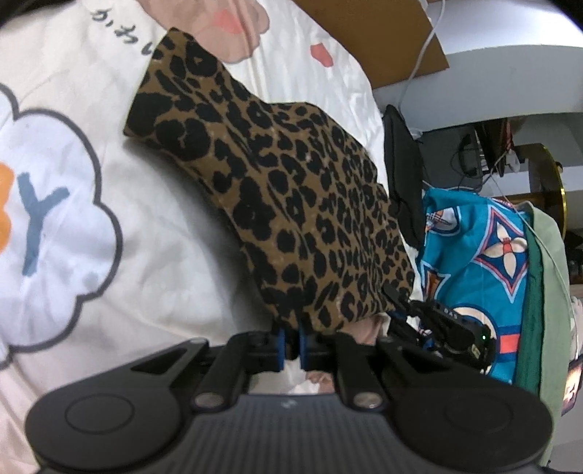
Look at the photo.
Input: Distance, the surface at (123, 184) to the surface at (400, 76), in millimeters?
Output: roughly 611 mm
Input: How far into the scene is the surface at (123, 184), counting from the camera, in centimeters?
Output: roughly 11.8 cm
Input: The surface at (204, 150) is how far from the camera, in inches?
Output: roughly 5.1 in
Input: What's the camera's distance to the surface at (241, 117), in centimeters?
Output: roughly 16.8 cm
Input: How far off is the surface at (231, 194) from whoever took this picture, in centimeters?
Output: roughly 14.3 cm
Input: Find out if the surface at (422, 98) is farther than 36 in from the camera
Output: no
